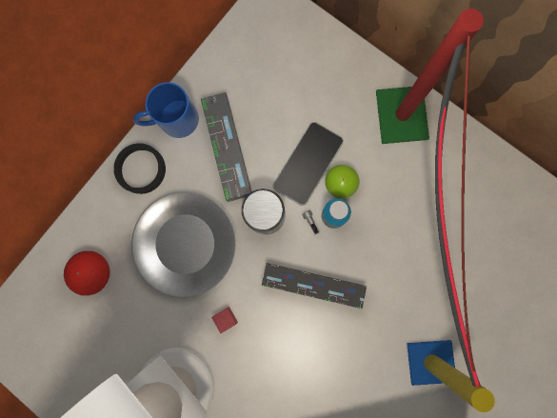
How far is the box @ (226, 147) from the point at (300, 152) (mm)? Digits only. -> 141
What's farther from the viewpoint: the plate @ (183, 244) or the point at (15, 195)? -> point at (15, 195)
Depth estimate for the box @ (226, 147), please. In mm, please. Digits only. -> 1085
Depth of the phone @ (308, 163) from the viewer (mm)? Digits only. -> 1108
camera to the point at (294, 189) distance pls
In mm, please. Digits only. -> 1104
